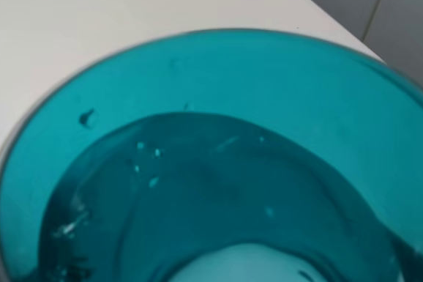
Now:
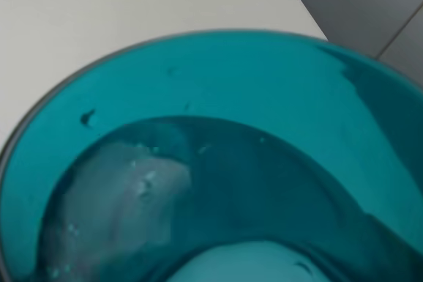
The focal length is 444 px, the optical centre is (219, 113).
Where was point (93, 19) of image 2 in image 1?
[81, 37]
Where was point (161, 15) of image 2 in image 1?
[145, 18]
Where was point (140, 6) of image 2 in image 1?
[124, 15]
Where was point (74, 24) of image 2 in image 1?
[64, 46]
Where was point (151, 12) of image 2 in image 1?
[135, 18]
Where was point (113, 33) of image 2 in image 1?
[102, 45]
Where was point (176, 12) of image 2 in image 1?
[159, 12]
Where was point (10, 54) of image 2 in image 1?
[11, 85]
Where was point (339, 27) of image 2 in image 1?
out of view
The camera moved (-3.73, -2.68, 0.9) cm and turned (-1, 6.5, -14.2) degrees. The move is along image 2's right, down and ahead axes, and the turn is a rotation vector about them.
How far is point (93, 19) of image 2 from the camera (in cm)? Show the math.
Match in image 1: (81, 37)
Lens distortion: small
Without the rotation = (81, 37) rotated by (1, -6.5, 14.2) degrees = (49, -14)
Shift in x = 49 - 93 = -44 px
Pixels from centre = 49 - 219 = -170 px
Depth = (focal length * move right - pixels from centre * move ahead) / shift = (444 * (-3.73) - (-170) * 0.9) / (-44) = (-1656.12 - (-153)) / (-44) = -1503.12 / (-44) = 34.2 cm
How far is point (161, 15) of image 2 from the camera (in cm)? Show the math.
Match in image 1: (145, 18)
Lens distortion: small
Without the rotation = (145, 18) rotated by (1, -6.5, 14.2) degrees = (120, -14)
Shift in x = 120 - 161 = -41 px
Pixels from centre = 120 - 219 = -99 px
Depth = (focal length * move right - pixels from centre * move ahead) / shift = (444 * (-3.73) - (-99) * 0.9) / (-41) = (-1656.12 - (-89.1)) / (-41) = -1567.02 / (-41) = 38.2 cm
